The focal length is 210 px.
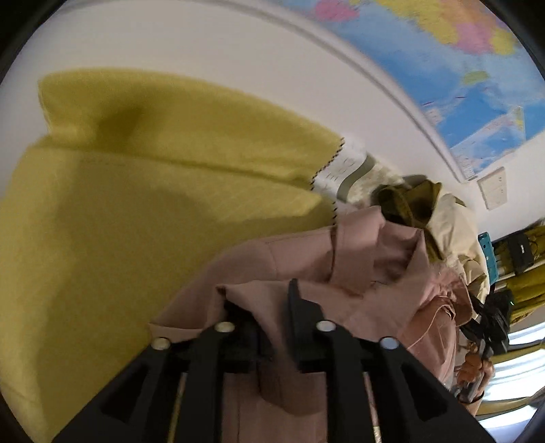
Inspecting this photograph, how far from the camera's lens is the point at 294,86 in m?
0.182

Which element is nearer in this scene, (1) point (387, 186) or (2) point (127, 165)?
(2) point (127, 165)

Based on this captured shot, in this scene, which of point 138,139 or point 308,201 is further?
point 308,201

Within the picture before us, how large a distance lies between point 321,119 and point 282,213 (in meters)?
0.128

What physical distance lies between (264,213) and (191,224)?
0.074 metres

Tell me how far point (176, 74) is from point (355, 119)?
0.701 ft

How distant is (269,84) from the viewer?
179 mm

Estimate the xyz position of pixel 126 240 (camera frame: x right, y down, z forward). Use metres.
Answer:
(-0.113, 0.004, 0.132)

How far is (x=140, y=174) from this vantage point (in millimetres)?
154

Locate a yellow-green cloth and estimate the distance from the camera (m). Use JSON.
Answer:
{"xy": [136, 204], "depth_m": 0.145}

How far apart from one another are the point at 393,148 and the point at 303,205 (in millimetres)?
179

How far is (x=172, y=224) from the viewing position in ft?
0.511

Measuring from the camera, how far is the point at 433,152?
0.254m

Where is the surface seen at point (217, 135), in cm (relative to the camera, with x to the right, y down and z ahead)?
(-6.2, -10.9, 20.6)

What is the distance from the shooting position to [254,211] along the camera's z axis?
0.202 m

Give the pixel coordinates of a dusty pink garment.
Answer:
[358, 258]

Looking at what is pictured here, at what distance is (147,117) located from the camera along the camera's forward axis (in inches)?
6.40

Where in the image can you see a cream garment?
(453, 222)

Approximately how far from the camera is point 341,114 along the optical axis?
0.706 ft
